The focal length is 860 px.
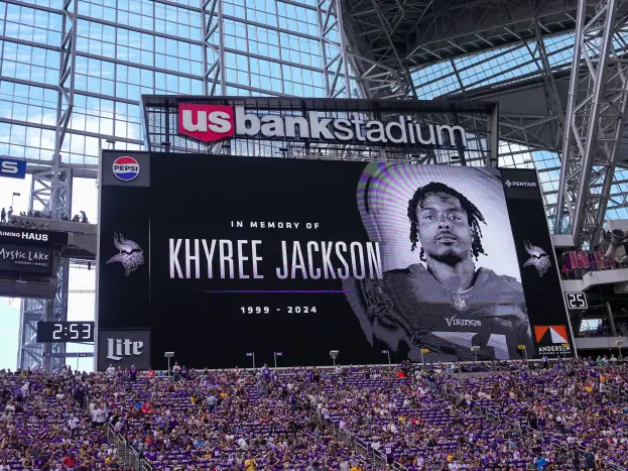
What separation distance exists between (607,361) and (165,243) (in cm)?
2135

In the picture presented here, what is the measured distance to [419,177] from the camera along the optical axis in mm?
41981

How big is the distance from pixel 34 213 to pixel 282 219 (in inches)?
573

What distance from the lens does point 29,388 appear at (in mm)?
30336

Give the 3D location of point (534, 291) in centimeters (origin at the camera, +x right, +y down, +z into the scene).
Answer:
(1047, 268, 4052)

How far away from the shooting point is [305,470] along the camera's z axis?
2549 cm

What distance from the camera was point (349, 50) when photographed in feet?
185

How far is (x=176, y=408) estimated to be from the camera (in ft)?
98.3

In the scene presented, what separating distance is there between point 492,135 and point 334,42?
16.4m

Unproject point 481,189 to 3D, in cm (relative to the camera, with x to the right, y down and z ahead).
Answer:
(831, -230, 4248)

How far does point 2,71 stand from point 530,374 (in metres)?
33.4

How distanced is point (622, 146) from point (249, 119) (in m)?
31.1

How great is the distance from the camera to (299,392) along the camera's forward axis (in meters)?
32.8

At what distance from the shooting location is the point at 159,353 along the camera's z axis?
34.7 meters

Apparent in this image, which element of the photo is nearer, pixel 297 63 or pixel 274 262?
pixel 274 262

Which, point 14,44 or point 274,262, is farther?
point 14,44

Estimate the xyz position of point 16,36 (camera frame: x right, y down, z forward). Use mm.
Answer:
(-17275, -11537, 49957)

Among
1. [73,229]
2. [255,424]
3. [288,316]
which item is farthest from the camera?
[73,229]

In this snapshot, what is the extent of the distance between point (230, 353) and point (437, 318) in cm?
955

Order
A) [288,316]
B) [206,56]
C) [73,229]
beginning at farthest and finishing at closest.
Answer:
[206,56], [73,229], [288,316]

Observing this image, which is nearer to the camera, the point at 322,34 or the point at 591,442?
the point at 591,442

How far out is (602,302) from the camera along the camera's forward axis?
45.8 meters

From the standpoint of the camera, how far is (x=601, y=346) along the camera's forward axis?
139 ft
